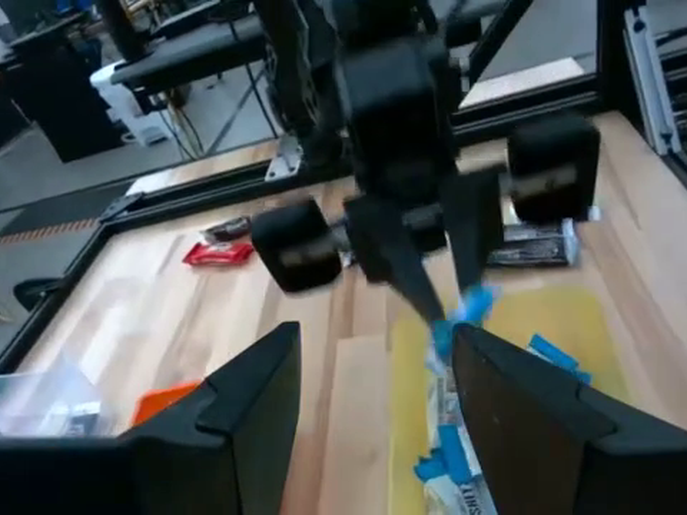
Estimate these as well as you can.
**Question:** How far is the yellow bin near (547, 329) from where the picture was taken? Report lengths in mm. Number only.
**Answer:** 315

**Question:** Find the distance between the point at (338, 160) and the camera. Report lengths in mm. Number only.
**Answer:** 633

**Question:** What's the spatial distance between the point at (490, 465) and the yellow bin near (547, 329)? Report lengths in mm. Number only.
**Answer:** 254

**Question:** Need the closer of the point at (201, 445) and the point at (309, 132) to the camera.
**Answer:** point at (201, 445)

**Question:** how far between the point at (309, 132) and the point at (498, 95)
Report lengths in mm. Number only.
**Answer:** 269

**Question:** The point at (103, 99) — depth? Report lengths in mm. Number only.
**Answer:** 3894

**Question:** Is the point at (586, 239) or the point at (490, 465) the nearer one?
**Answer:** point at (490, 465)

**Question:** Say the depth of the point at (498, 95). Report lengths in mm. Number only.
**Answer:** 645

